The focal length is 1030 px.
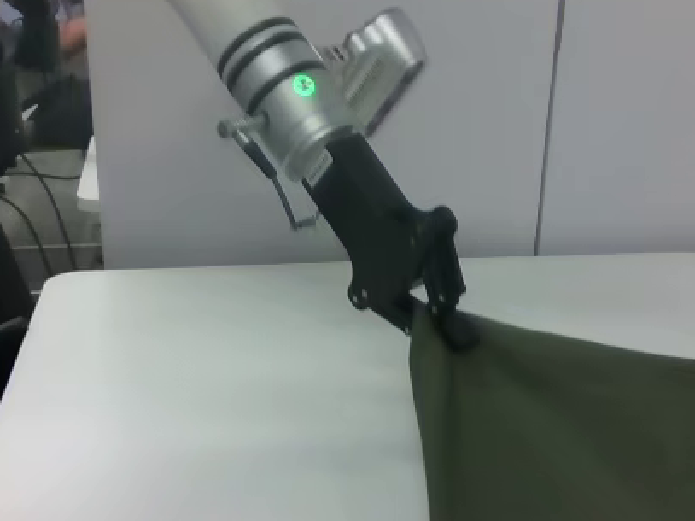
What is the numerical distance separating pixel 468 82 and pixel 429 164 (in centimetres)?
7.8

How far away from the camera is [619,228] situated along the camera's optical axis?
3.167ft

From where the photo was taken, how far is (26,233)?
7.706ft

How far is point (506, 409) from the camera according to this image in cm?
61.9

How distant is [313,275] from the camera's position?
0.884 metres

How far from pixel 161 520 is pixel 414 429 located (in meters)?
0.170

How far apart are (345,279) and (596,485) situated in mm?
370

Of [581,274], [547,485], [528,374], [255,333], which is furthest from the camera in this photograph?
[581,274]

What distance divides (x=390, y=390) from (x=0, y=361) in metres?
0.311

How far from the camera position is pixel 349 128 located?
1.928 ft

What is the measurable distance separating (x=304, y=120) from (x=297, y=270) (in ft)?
1.063

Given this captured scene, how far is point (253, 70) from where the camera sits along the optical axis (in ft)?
1.918

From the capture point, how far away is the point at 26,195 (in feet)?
7.604

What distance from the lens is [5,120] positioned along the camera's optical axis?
69.54 inches

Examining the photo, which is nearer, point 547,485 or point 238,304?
point 547,485

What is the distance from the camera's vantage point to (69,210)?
7.637 ft

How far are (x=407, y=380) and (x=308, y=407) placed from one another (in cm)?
7.8

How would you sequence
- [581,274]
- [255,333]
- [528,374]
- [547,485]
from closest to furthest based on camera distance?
[547,485], [528,374], [255,333], [581,274]

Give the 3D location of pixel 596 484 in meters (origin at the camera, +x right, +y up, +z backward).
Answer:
(0.131, -0.118, -0.546)

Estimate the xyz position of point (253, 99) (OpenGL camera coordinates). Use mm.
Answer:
(-53, 91, -590)

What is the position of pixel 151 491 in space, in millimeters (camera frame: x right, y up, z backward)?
(-106, -125, -553)

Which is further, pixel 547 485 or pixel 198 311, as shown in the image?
pixel 198 311

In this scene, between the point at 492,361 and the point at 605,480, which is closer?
the point at 605,480
